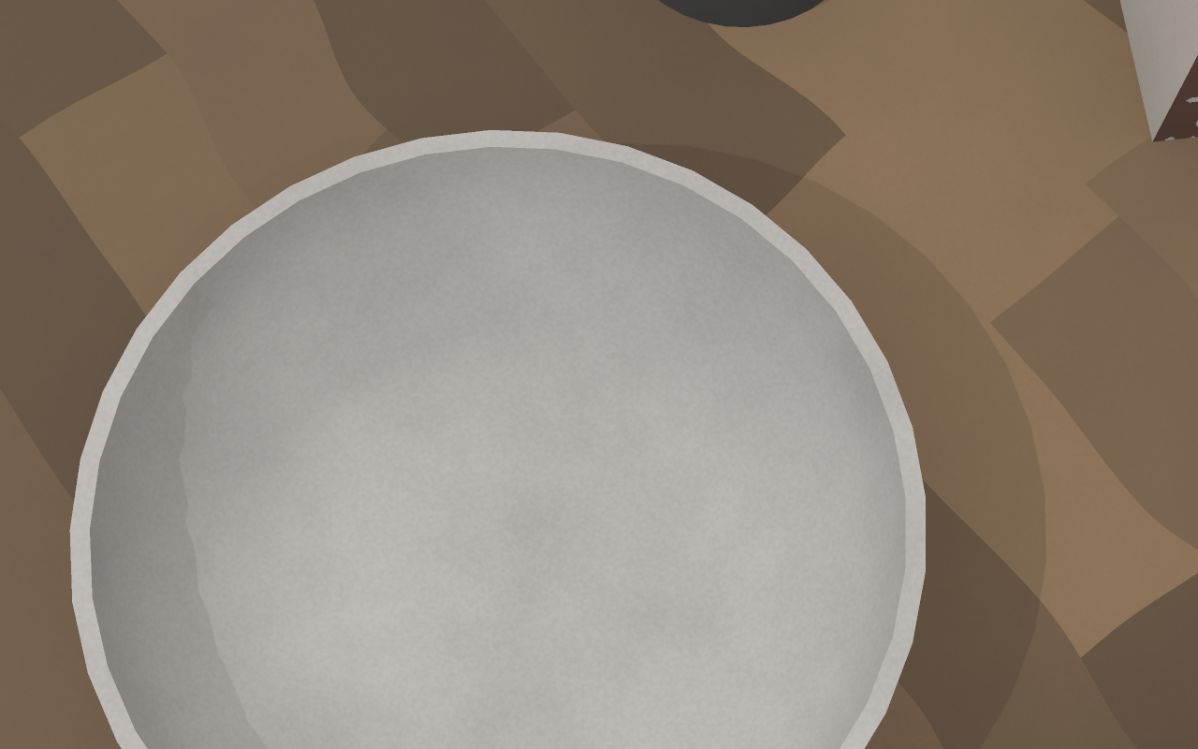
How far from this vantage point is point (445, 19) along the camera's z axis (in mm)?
375

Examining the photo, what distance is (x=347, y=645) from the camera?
331mm

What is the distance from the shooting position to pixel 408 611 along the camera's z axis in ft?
1.090

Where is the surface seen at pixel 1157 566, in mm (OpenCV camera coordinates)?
(92, 32, 337)

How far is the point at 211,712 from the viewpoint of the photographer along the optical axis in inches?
12.44

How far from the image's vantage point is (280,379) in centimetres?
33.9

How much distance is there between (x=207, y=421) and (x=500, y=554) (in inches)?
2.05

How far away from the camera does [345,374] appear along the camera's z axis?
343 mm

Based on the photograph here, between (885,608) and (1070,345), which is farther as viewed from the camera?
(1070,345)

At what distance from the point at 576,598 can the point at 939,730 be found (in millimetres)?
62

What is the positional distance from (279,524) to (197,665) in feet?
0.093

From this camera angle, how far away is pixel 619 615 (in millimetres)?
331

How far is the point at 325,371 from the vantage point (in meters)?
0.342

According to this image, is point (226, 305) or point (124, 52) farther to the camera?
point (124, 52)

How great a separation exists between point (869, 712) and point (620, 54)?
13.6 centimetres

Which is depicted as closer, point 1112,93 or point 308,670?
point 308,670

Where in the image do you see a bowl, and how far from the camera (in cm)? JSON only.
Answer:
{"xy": [500, 472], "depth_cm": 34.0}

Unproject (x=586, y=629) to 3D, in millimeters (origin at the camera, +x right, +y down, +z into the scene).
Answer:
(-2, 41, 331)
